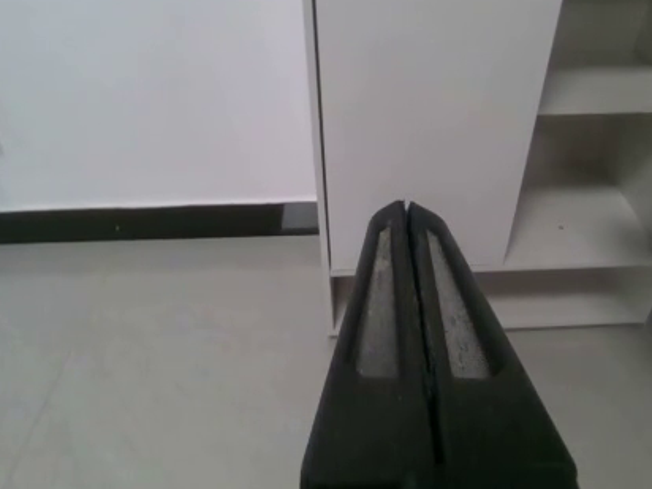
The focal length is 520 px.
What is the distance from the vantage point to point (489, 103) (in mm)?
514

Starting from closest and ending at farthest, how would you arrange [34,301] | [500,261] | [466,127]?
1. [466,127]
2. [500,261]
3. [34,301]

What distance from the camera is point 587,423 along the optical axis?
64.1cm

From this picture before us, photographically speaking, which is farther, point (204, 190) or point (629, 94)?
point (204, 190)

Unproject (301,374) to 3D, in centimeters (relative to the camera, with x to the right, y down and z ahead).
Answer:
(-3.4, 17.7, 71.2)

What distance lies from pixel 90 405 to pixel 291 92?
0.508 meters

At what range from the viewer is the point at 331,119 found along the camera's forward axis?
521 mm

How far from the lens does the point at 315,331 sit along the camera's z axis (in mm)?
762

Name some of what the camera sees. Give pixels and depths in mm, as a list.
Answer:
- cabinet [445, 94]: 507 mm

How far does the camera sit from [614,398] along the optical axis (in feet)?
2.185

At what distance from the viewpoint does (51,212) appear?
2.900 feet

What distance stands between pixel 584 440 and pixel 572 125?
46.9 cm

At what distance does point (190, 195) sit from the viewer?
0.872 metres

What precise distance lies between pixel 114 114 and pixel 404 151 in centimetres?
47.4

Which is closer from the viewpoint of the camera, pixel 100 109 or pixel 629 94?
pixel 629 94

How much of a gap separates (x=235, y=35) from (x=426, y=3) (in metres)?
0.346

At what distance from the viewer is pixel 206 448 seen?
0.638m

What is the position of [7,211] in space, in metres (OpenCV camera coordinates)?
(-0.528, -0.055, 0.888)
